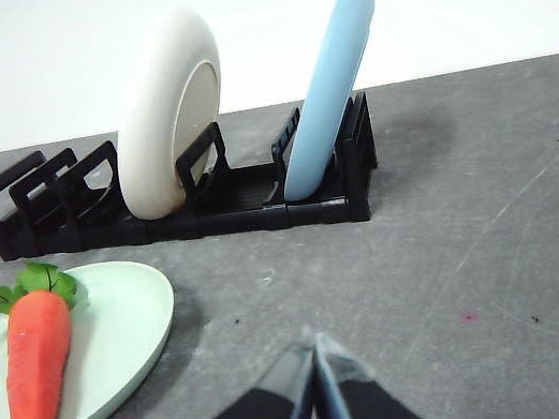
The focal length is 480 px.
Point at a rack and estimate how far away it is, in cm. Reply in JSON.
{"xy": [236, 195], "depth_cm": 51.3}
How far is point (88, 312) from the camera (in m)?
0.394
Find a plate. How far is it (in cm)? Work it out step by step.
Location: (346, 38)
Endpoints: (308, 91), (346, 102)
Apparent size = sqrt((346 - 308)^2 + (102 - 91)^2) = 40 px
Actual size: about 3.0 cm
Distance = focal length * actual size / apparent size = 480 * 3.0 / 40 = 36.0 cm
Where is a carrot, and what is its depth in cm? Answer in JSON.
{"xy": [39, 337], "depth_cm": 32.5}
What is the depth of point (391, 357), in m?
0.285
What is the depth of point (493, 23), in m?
0.662
